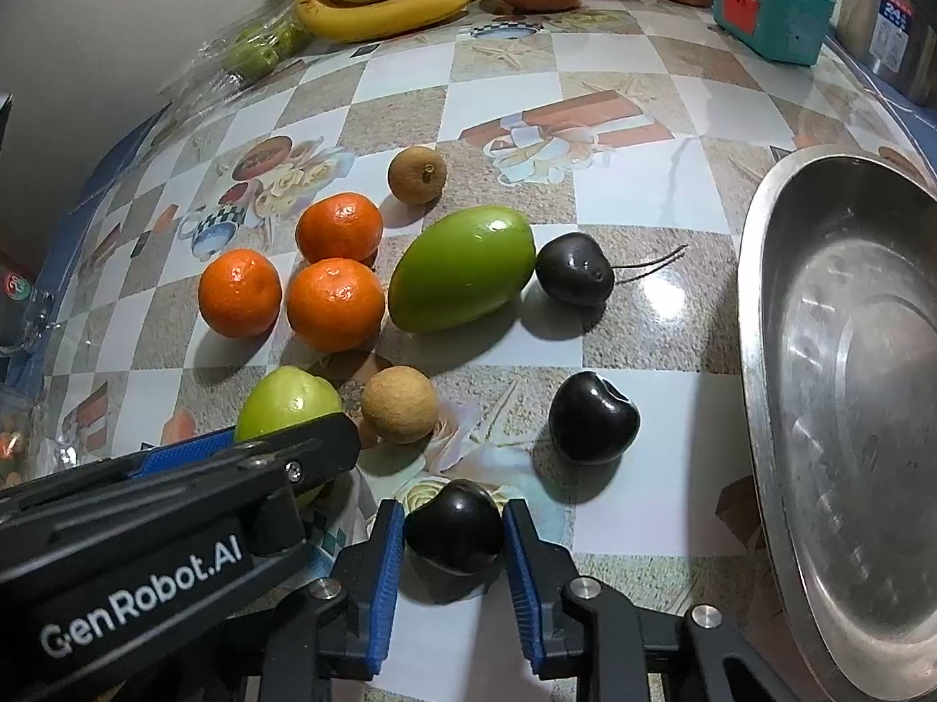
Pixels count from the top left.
Question: After turning this image 90 degrees to the left, is the wide steel bowl @ column 778, row 362 in the top or bottom half? Answer in JSON.
Answer: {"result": "top"}

Question: Which side of centre, left or right, is the only one the part of the wide steel bowl @ column 778, row 362 is present in? Answer in JSON.
Answer: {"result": "right"}

